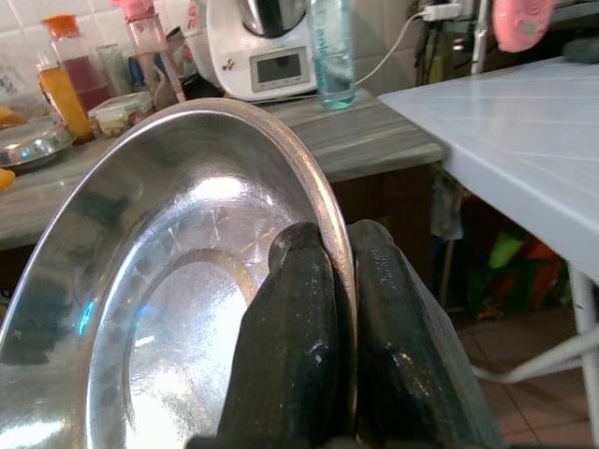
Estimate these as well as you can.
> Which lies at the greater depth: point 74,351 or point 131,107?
Point 131,107
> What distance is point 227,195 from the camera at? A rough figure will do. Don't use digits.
Fifteen centimetres
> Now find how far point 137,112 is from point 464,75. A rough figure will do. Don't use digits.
Seventy centimetres
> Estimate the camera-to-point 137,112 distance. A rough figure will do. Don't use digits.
Eighty-one centimetres
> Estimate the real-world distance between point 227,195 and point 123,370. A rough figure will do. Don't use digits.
Nine centimetres
